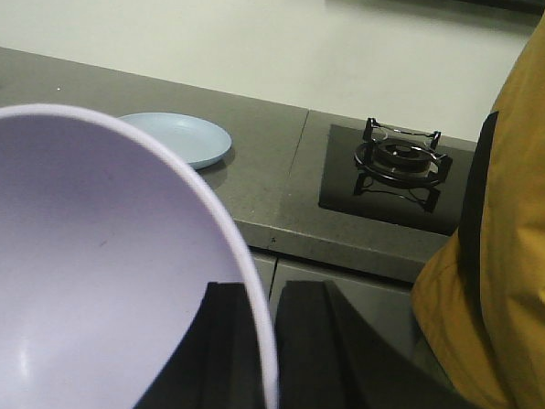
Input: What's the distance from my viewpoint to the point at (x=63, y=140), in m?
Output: 0.129 m
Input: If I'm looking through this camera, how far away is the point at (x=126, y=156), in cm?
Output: 12.9 cm
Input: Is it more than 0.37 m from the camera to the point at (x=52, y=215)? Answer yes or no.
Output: no
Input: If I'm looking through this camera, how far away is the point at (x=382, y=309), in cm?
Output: 71.4 cm
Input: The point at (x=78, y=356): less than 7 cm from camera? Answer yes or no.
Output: no
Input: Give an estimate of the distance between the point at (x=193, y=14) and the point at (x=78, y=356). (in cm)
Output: 110.3 cm
